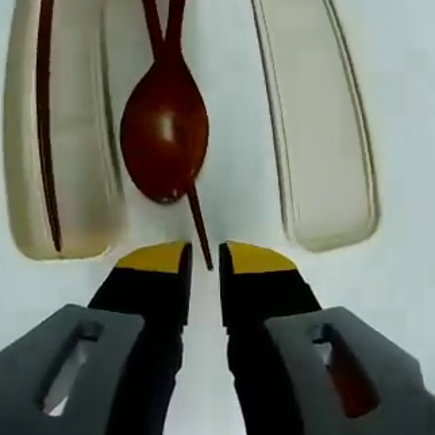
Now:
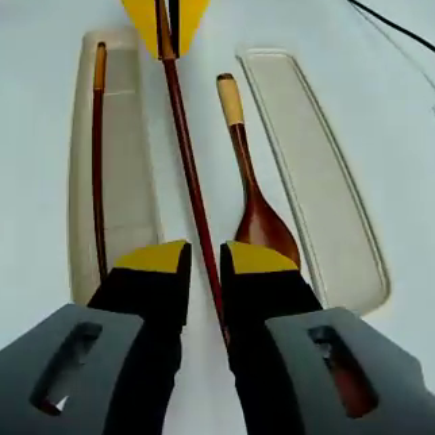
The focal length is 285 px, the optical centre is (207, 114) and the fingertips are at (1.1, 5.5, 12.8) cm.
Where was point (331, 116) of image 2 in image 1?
out of view
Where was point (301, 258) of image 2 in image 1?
[274, 165]
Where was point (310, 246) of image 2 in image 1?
[284, 152]
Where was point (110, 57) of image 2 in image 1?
out of view
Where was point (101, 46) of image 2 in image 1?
out of view
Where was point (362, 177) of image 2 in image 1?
[365, 65]
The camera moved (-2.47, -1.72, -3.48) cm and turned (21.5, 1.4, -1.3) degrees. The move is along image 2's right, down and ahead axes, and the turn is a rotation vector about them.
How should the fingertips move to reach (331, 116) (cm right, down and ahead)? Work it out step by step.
In image 1: out of view, so can't triangulate
Depth by eye ~ 22.9 cm
Right of the camera ~ 10.7 cm
Down from the camera ~ 0.2 cm
From the fingertips = (right, down, depth) - fingertips = (10.7, 0.2, 22.9) - (1.1, 5.5, 12.8) = (9.6, -5.3, 10.1) cm
Between the fingers? no
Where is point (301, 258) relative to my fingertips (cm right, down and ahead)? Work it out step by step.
In image 1: (274, 165)
Lens distortion: too large to triangulate
Depth by eye ~ 15.3 cm
Right of the camera ~ 5.8 cm
Down from the camera ~ 8.9 cm
From the fingertips = (right, down, depth) - fingertips = (5.8, 8.9, 15.3) - (1.1, 5.5, 12.8) = (4.7, 3.4, 2.5) cm
Between the fingers? no
